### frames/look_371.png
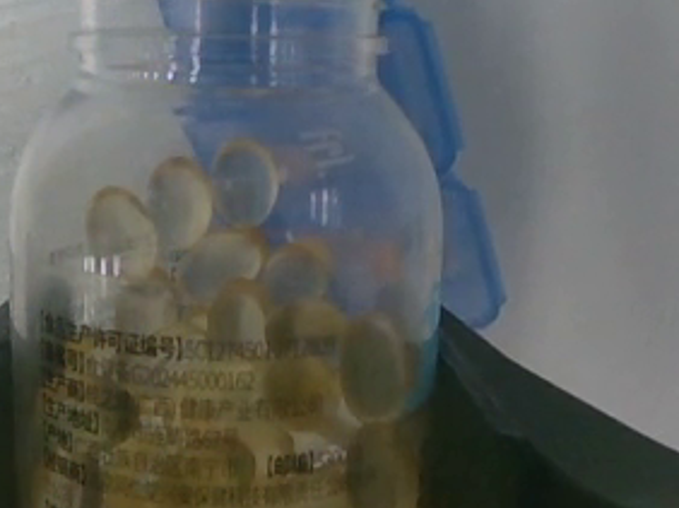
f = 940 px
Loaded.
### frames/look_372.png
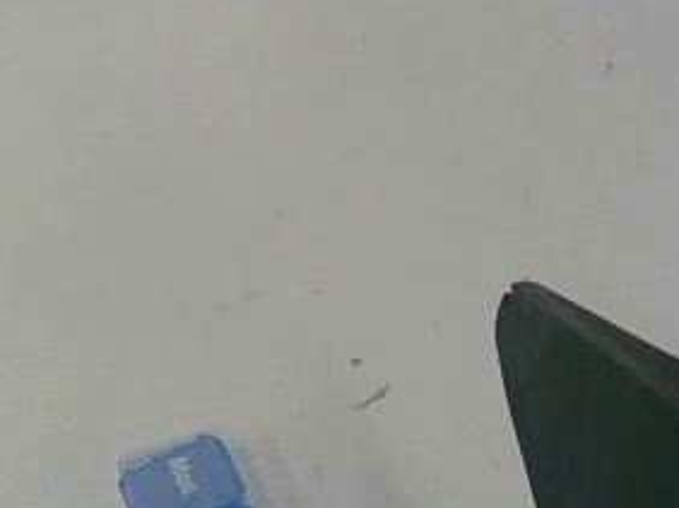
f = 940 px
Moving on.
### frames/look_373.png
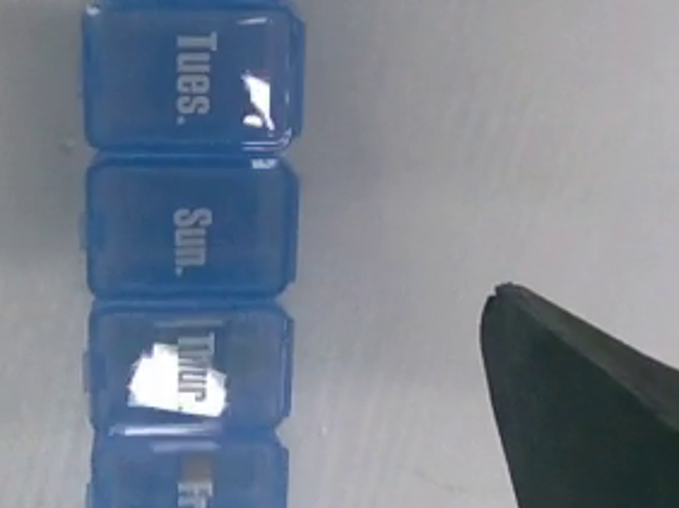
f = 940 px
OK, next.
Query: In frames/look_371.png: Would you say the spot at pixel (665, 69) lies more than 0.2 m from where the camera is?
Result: nope
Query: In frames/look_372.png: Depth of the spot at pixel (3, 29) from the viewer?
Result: About 0.480 m.
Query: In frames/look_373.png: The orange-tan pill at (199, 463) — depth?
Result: Its depth is about 0.190 m.
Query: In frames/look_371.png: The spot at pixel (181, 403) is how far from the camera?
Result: 0.096 m, roughly.
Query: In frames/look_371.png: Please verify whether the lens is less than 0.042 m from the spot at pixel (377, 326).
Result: nope
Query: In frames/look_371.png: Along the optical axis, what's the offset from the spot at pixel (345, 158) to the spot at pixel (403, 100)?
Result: By about 0.046 m.
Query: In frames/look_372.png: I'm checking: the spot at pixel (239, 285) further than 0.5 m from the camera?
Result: nope
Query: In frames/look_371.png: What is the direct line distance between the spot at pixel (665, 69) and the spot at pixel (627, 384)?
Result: About 0.064 m.
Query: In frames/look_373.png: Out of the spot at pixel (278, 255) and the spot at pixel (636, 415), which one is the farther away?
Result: That's the spot at pixel (278, 255).
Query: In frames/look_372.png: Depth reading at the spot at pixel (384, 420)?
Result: Estimated at 0.366 m.
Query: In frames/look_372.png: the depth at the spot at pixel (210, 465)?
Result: Approximately 0.328 m.
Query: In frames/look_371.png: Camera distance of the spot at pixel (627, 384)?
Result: 0.196 m.
